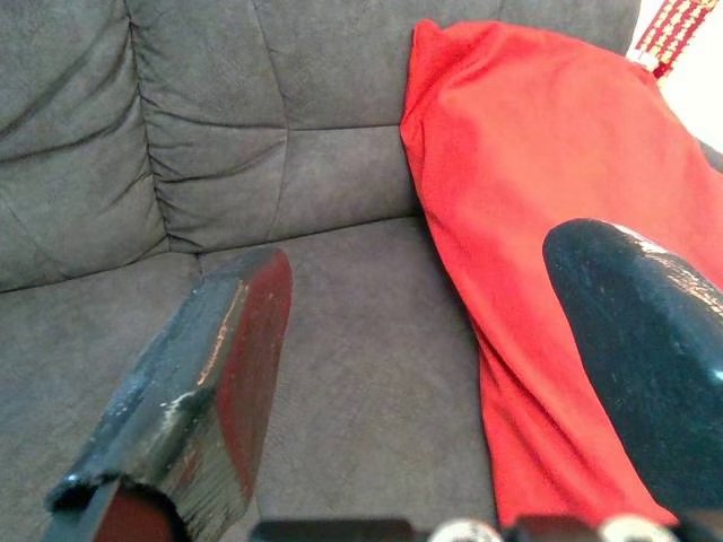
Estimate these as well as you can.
<question>distance pixel <341, 326> and pixel <255, 226>
Report lengths in centimeters.</question>
<answer>~17.0 centimeters</answer>
<question>Estimate the distance from the camera to pixel <175, 129>. Report lengths in centimeters.</question>
<answer>~47.7 centimeters</answer>
<question>Need depth of the red cushion at <531, 169> from the camera. Report lengths in centimeters.</question>
<answer>~46.0 centimeters</answer>
<question>So how far away from us is pixel <351, 204> in this picture in centimeters?</question>
<answer>~56.9 centimeters</answer>
<question>Which sits in front relative to the camera, pixel <308, 285> or pixel <496, 251>?</question>
<answer>pixel <496, 251></answer>
